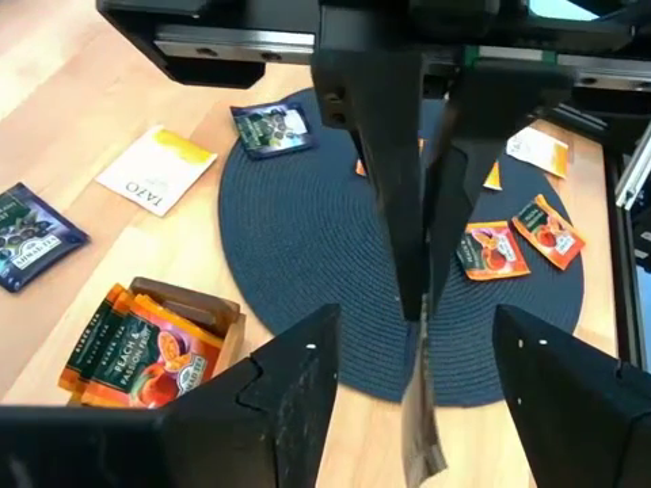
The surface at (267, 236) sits 15.7 inches from the camera.
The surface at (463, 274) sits 16.4 inches from the camera.
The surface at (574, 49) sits 5.1 inches from the camera.
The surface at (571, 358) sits 2.8 inches from the camera.
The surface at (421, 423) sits 4.7 inches from the camera.
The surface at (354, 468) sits 12.4 inches from the camera.
